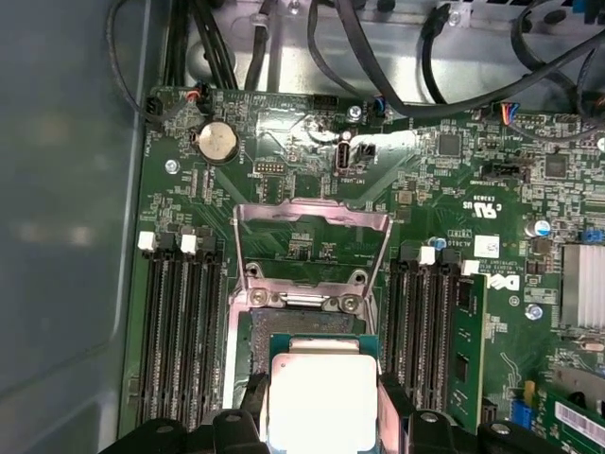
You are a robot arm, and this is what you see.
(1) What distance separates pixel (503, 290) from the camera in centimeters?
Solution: 19.6 cm
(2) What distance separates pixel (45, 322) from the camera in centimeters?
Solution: 13.3 cm
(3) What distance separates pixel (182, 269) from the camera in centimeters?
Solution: 19.2 cm
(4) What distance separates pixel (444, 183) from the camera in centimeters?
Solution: 19.9 cm
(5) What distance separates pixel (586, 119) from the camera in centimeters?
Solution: 19.4 cm
